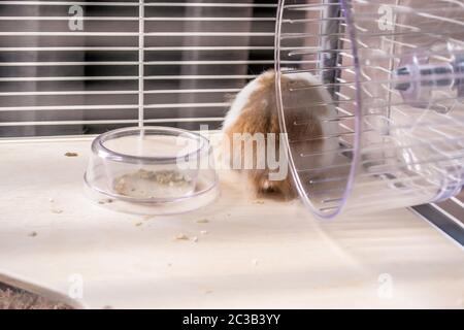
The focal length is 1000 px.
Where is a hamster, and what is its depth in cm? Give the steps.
Location: (267, 122)
Edges: (265, 196), (294, 73)
Span in pixels = sqrt((294 - 265)^2 + (196 - 73)^2) = 126 px
Real span ≈ 8.0 cm
Depth = focal length * real span / span in pixels = 1000 * 8.0 / 126 = 63.5 cm
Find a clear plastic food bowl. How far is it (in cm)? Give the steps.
Location: (152, 170)
Edges: (87, 169), (216, 173)
Span in pixels = sqrt((216 - 87)^2 + (173 - 169)^2) = 129 px
Real span ≈ 8.2 cm
Depth = focal length * real span / span in pixels = 1000 * 8.2 / 129 = 63.6 cm
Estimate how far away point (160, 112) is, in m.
0.77
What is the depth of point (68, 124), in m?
0.73
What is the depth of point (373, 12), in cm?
56.8
